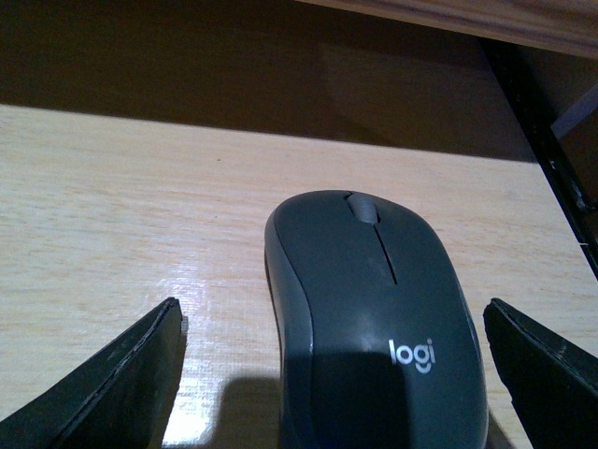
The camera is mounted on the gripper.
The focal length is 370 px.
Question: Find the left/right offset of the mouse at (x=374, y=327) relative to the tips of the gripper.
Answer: 0.4 in to the right, approximately.

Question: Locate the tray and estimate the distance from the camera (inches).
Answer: (x=113, y=187), 5.4 in

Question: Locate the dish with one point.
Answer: I can't tell, because I don't see any dish.

